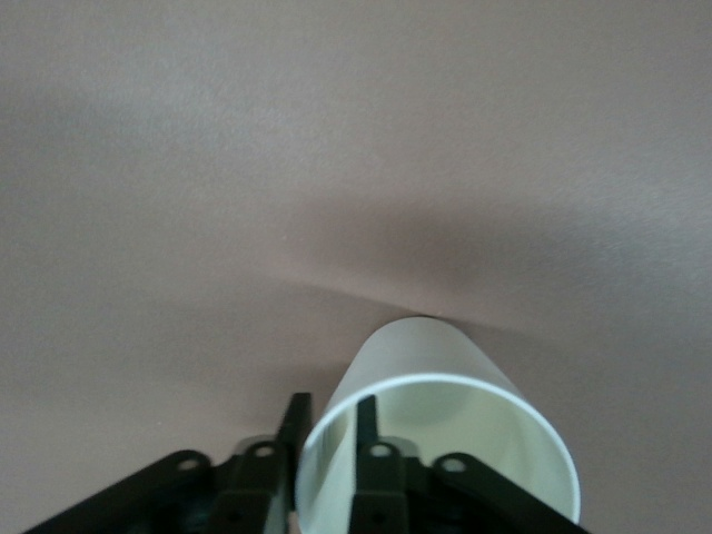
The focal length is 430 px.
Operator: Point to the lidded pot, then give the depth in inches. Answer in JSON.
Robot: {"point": null, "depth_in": null}
Operator: Do you have the cup in sight? Answer in JSON.
Robot: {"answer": true}
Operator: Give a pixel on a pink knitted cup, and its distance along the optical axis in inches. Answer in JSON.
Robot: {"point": null, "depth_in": null}
